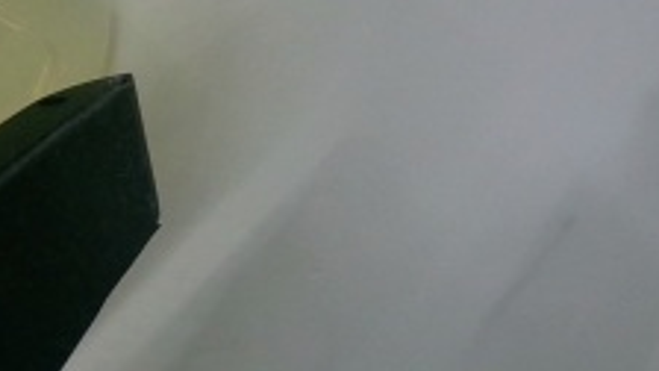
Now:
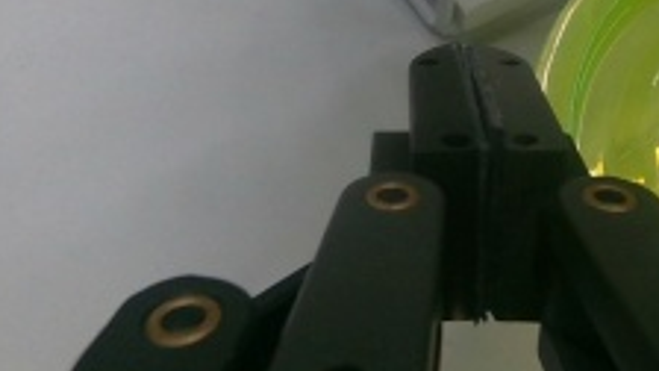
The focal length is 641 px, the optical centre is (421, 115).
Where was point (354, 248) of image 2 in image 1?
on the gripper
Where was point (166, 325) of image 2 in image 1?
on the gripper
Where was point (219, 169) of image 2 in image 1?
out of view
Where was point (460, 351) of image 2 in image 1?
out of view
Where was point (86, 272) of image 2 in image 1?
out of view
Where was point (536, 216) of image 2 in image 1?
on the gripper
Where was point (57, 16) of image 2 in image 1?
out of view
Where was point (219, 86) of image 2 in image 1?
out of view
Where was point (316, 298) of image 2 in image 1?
on the gripper
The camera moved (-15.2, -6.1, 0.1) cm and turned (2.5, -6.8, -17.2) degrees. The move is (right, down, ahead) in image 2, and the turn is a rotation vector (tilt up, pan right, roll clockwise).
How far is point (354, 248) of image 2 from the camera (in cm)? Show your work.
Same point in image 1: it moves with the camera, so can't triangulate
Estimated depth ≈ 6.9 cm
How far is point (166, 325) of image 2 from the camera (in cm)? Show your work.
Same point in image 1: it moves with the camera, so can't triangulate
Estimated depth ≈ 6.1 cm
